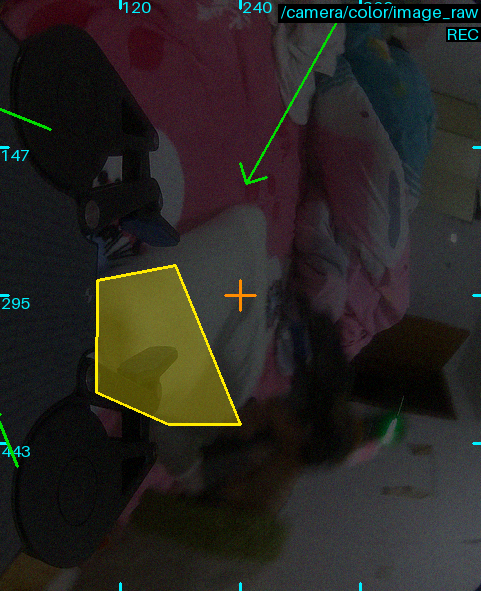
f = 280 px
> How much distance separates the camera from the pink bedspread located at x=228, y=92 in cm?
Approximately 26.7 centimetres.
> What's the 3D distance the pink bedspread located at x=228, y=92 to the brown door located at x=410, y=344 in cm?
Approximately 267.5 centimetres.
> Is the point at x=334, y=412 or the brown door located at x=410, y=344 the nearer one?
The point at x=334, y=412.
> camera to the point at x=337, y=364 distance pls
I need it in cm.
Approximately 22.4 centimetres.
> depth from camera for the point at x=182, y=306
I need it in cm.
Approximately 20.0 centimetres.
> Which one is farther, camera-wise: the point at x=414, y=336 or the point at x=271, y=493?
The point at x=414, y=336.
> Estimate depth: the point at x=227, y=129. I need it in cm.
Approximately 28.9 centimetres.
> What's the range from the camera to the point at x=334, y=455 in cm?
Approximately 18.5 centimetres.
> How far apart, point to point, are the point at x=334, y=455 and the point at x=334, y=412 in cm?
Approximately 3.6 centimetres.
